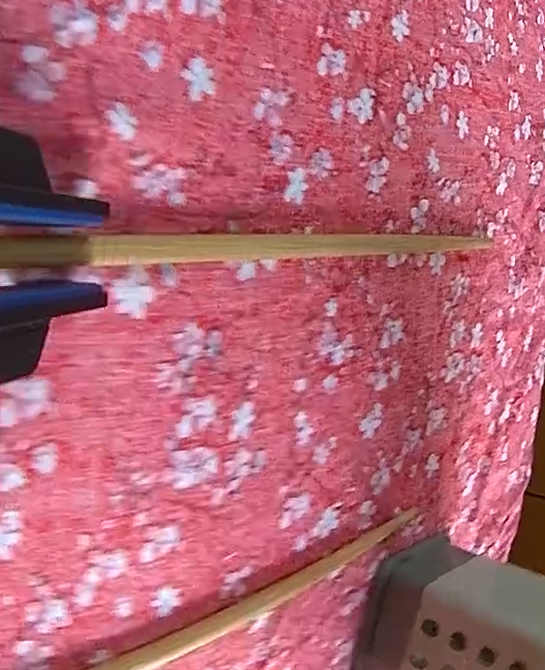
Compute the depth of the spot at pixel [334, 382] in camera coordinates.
Around 19.2cm.
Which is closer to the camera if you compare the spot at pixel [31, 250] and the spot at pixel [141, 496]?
The spot at pixel [31, 250], I think.
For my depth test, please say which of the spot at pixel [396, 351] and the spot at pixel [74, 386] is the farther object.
The spot at pixel [396, 351] lies farther out.
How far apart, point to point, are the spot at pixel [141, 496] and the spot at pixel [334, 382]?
I get 7.4cm.
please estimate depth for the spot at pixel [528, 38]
About 25.8cm from the camera.
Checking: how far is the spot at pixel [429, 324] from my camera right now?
Looks like 22.5cm.
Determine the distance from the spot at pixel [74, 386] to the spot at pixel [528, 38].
My estimate is 27.2cm.
